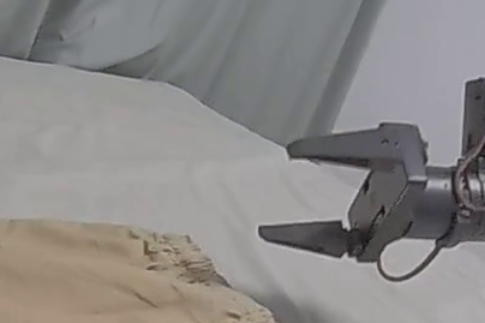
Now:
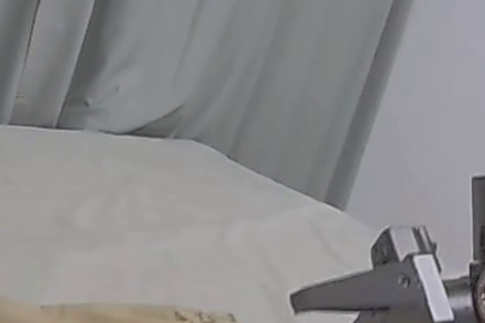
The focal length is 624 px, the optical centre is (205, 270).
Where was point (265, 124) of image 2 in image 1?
[242, 73]
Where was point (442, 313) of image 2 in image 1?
moved
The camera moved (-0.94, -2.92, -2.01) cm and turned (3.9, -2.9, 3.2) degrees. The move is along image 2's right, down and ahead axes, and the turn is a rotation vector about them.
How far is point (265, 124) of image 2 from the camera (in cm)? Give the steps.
Match in image 1: (242, 73)
Lens distortion: too large to triangulate
Estimated depth ≈ 193.0 cm
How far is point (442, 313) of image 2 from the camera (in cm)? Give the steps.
Match in image 1: it moved, so can't triangulate
Estimated depth ≈ 34.9 cm
